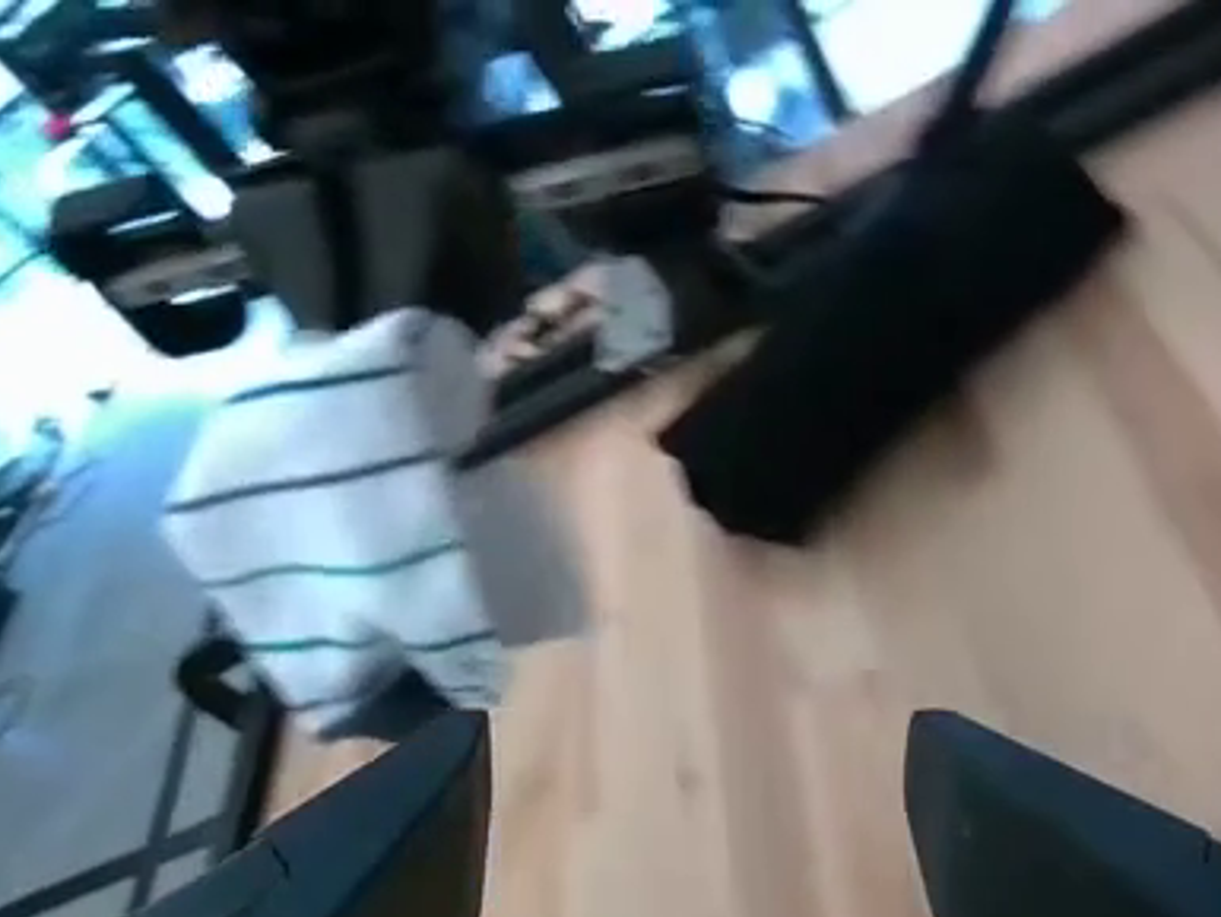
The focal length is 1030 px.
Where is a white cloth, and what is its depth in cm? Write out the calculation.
Position in the image: (382, 566)
Edges: (282, 351), (429, 685)
Size in the image = √((429 - 282)² + (685 - 351)²) = 365 px
Actual size ≈ 7.6 cm
Depth = focal length · actual size / size in the image = 1030 · 7.6 / 365 = 21.4 cm
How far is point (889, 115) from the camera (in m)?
0.713
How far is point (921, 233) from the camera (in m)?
0.527
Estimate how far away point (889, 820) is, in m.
0.420
